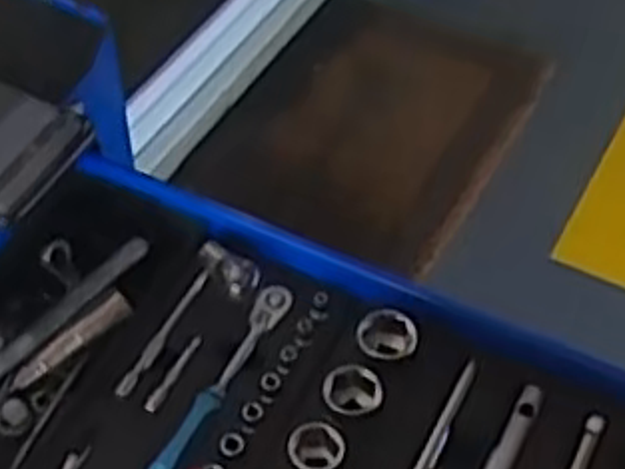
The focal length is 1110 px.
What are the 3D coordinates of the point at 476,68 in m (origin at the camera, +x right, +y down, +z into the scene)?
(0.265, -0.269, 1.811)

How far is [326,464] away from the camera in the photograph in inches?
20.24

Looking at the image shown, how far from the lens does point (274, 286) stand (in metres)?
0.595

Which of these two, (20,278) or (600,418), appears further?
(20,278)

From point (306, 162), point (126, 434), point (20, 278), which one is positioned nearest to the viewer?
point (126, 434)

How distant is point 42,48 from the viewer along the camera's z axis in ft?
2.061

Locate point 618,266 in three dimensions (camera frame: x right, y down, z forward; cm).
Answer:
(43.6, 4.4, 163.1)

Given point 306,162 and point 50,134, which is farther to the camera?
point 306,162

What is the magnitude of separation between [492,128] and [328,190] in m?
0.285

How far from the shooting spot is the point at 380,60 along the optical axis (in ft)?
6.006

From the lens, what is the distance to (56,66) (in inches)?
24.89

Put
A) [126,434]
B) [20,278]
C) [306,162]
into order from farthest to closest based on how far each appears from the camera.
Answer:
1. [306,162]
2. [20,278]
3. [126,434]

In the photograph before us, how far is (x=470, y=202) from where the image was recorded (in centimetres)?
171.6

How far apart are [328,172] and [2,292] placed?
1224 millimetres

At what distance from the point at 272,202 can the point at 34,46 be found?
118.5 cm

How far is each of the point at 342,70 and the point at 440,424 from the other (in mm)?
1331

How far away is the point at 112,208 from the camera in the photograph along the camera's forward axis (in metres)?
0.610

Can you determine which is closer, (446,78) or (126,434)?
(126,434)

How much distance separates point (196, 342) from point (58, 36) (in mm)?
197

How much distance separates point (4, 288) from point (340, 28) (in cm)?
131.3

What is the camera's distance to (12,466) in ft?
1.719

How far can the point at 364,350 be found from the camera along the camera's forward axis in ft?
1.830

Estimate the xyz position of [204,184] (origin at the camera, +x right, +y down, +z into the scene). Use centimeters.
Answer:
(-17.4, -8.0, 178.0)
